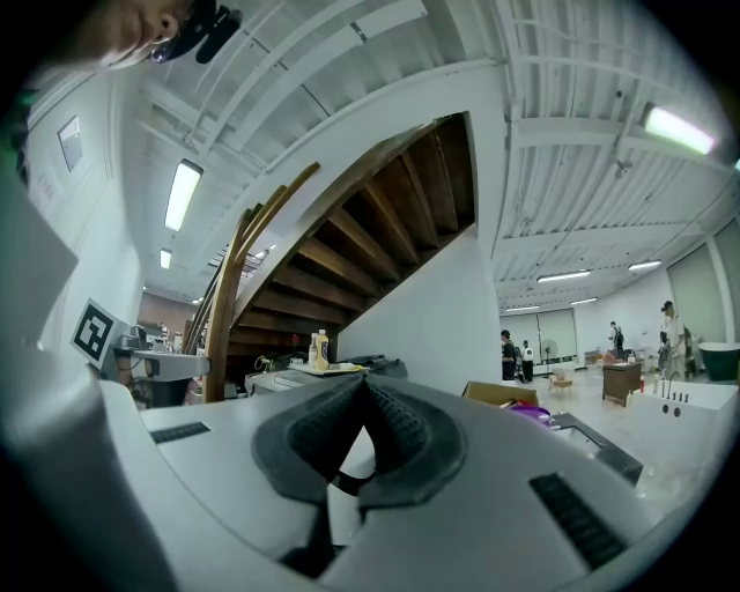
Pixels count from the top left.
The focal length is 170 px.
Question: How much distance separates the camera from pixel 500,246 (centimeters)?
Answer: 202.4

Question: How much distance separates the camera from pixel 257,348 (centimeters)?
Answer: 164.0

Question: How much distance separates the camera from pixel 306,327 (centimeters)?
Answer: 186.6

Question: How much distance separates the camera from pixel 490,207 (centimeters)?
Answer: 127.1

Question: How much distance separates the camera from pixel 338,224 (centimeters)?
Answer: 101.9

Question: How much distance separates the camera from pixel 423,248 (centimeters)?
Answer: 180.9

